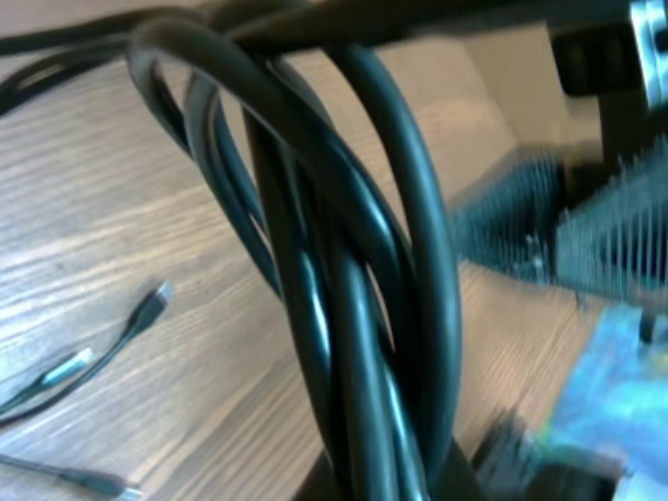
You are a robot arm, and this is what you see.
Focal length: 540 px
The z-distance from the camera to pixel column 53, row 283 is 0.385 m.
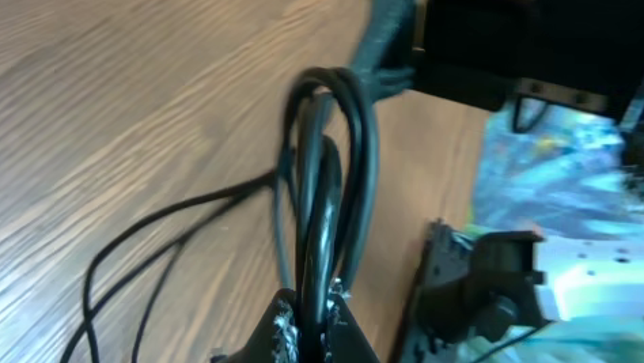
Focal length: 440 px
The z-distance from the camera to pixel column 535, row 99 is 0.214 m.
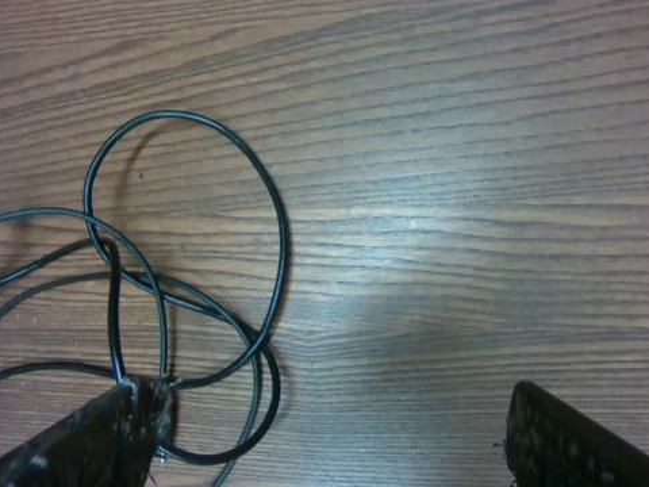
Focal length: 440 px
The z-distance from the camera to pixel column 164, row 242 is 0.283 m.
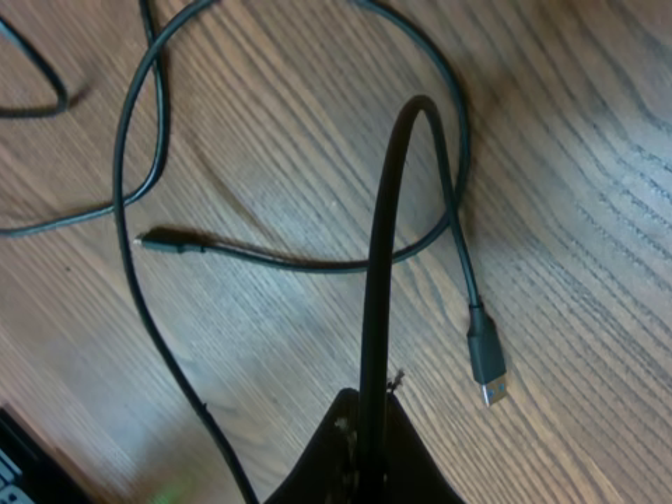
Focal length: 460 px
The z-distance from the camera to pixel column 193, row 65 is 0.211 m.
